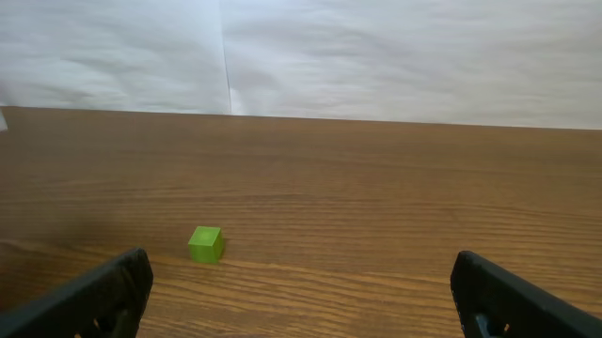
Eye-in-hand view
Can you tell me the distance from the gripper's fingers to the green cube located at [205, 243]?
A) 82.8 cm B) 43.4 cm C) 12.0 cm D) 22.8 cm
D)
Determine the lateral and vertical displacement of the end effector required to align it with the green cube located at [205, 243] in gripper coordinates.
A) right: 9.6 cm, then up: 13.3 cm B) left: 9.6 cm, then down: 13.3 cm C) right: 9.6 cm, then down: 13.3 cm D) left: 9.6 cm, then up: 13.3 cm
B)
